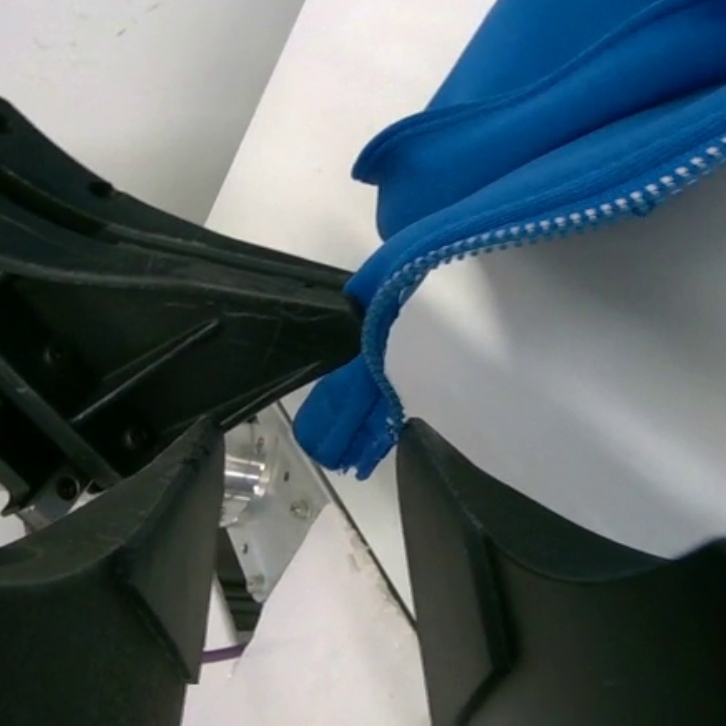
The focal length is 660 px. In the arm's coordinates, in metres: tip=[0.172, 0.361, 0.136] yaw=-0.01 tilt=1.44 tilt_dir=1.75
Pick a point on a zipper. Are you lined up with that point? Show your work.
Zipper: pixel (382, 303)
Going straight down, the gripper lands at: (656, 515)
Error right in the picture: about 0.023 m (as if seen from straight overhead; perspective puts the point's pixel left of the landing spot)
Error up in the picture: about 0.025 m
Picture right, in the arm's axes = (cos(yaw), sin(yaw)) = (cos(-0.01), sin(-0.01)) = (1.000, -0.010)
Picture up, in the arm's axes = (-sin(yaw), cos(yaw)) = (0.010, 1.000)
Move = error right * picture right + error up * picture up = 0.023 * (1.000, -0.010) + 0.025 * (0.010, 1.000) = (0.023, 0.025) m
Target = tip + move = (0.172, 0.361) + (0.023, 0.025) = (0.195, 0.386) m
Length of the move = sqrt(0.023^2 + 0.025^2) = 0.034 m
Lined up (within 0.02 m)? 0.034 >= 0.02, so no
